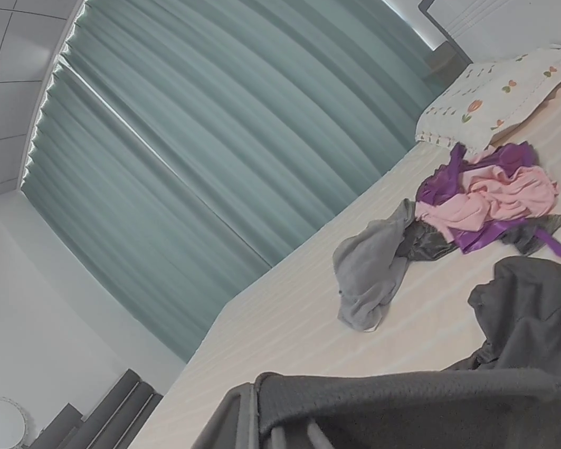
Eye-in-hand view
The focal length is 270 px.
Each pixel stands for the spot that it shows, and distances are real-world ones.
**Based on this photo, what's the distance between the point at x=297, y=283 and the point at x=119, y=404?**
About 2.21 m.

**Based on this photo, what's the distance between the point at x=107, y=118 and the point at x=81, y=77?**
About 0.46 m.

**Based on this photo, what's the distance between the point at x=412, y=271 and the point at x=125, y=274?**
About 2.60 m.

